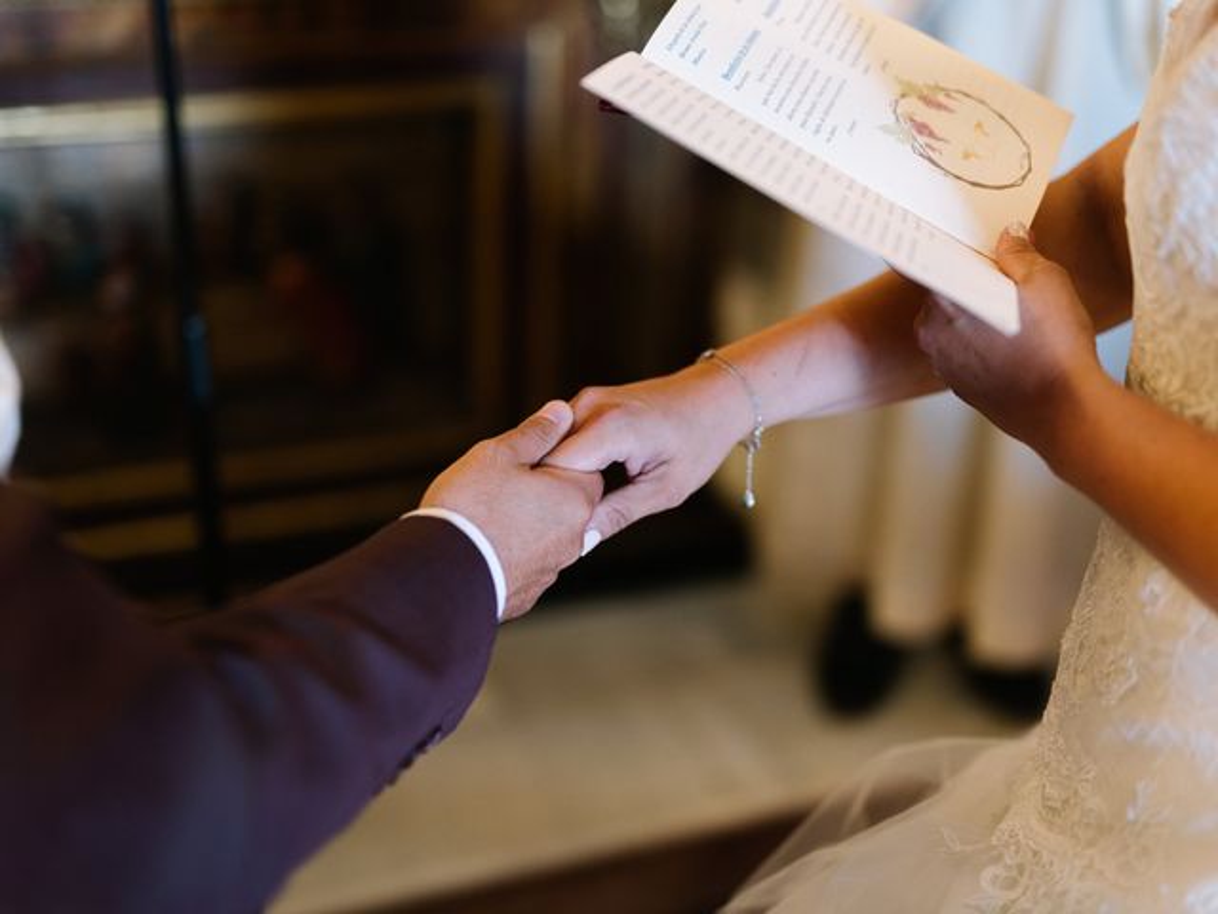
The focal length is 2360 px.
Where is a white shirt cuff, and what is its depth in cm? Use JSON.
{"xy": [480, 545], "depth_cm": 100.4}
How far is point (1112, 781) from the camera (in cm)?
106.1
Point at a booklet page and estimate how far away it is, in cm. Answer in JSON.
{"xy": [809, 187], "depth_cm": 97.1}
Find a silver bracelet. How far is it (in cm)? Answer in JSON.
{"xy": [758, 423], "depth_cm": 116.0}
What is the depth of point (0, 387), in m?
0.917
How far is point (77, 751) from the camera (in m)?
0.858
